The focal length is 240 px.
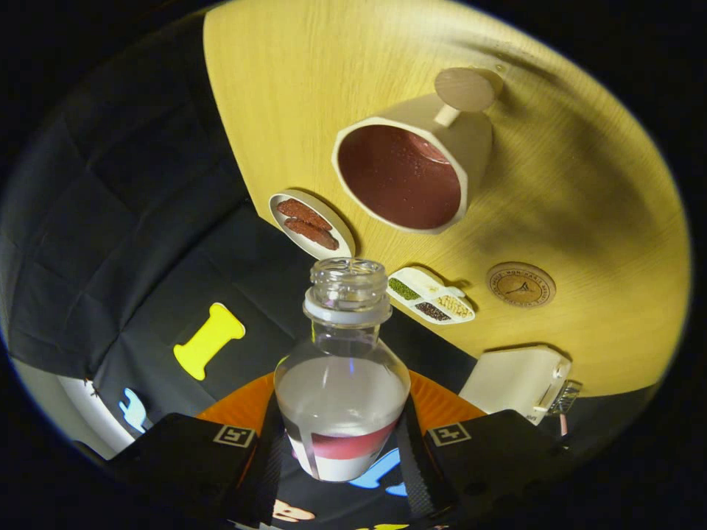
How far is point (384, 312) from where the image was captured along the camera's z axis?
0.090 m

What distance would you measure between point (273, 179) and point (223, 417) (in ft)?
1.478

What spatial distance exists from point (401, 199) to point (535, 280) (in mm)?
220

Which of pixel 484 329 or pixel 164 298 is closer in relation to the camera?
pixel 484 329

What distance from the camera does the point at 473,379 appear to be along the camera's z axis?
44.4 centimetres

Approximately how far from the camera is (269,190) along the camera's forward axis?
471 mm

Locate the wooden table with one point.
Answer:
(574, 183)

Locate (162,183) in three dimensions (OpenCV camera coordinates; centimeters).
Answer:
(-64.3, -33.1, 58.2)

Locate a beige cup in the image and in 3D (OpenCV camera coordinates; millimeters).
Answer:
[412, 174], at (45, -79, 167)

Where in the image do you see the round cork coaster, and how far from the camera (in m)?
[521,285], 0.260 m

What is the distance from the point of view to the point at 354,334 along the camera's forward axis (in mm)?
87

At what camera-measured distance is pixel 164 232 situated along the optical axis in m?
0.680

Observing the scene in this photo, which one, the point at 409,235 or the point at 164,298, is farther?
the point at 164,298

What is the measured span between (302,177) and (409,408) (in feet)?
1.243

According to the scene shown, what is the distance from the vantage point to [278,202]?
46.9 centimetres

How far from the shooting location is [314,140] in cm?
27.1

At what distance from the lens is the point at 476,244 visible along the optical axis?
0.262m

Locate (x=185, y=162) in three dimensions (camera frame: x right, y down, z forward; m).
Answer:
(-0.575, -0.421, 0.611)

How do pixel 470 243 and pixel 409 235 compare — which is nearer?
pixel 470 243

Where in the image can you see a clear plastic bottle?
[342,383]

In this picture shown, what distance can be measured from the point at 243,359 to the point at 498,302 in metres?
0.705

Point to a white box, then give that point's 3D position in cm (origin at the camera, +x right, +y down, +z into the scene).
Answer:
(518, 383), at (27.9, 22.0, 28.3)

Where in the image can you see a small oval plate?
(311, 224)
